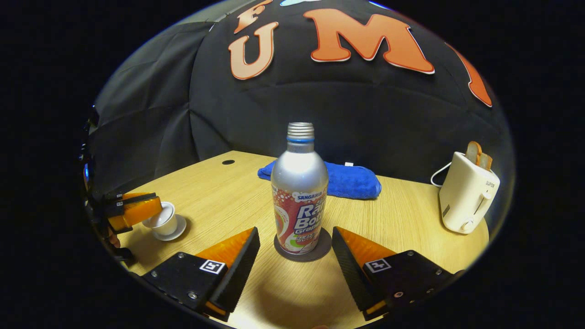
Prompt: How far is the dark round coaster @ (321, 249) from me, looking through this camera in metres? Reply in plain English.
Response: Roughly 0.179 m.

Prompt: How far is the bottle from me, looking through this camera in metres? Reply in plain English.
Response: Roughly 0.119 m.

Prompt: Before I pick it up, is the bottle wider than 0.1 m?
Response: no

